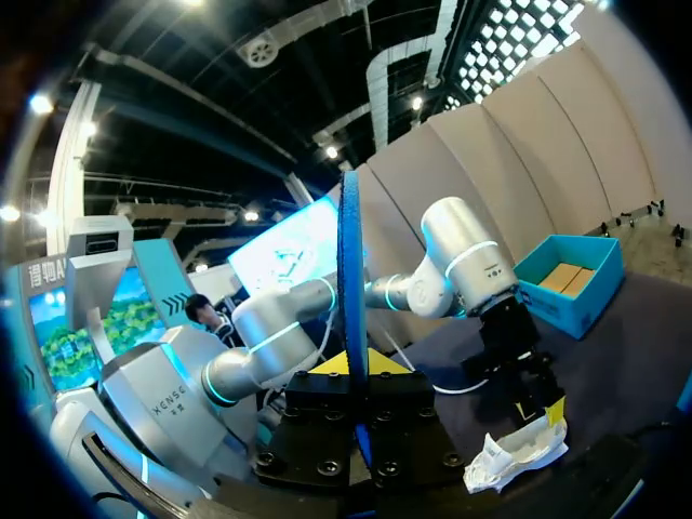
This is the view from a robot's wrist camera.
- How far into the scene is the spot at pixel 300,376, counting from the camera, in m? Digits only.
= 0.086
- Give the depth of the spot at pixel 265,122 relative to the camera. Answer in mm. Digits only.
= 3870
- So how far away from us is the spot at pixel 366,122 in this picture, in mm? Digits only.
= 5379
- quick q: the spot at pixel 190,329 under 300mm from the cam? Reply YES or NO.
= NO
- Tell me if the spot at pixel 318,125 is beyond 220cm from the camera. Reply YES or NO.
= YES
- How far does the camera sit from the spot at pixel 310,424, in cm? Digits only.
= 6.8
